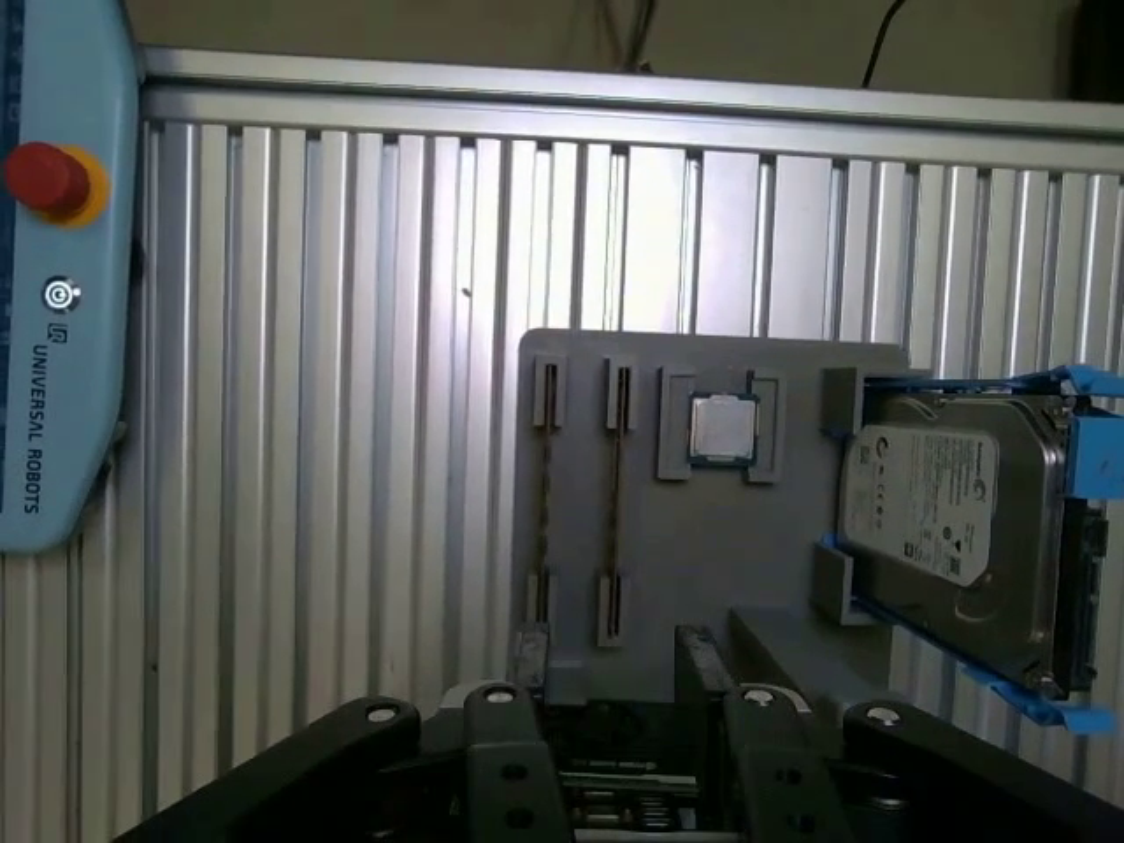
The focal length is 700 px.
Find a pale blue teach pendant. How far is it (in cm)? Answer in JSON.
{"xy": [53, 350], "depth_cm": 32.0}
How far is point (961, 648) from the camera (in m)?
0.26
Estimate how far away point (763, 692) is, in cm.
11.2
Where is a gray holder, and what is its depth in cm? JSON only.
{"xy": [703, 580], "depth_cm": 36.7}
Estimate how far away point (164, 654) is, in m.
0.37
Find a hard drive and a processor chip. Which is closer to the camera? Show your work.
Hard drive: pixel (958, 529), depth ~ 26.6 cm
Processor chip: pixel (719, 431), depth ~ 35.2 cm
Compare the depths: 26.6 < 35.2
Answer: hard drive
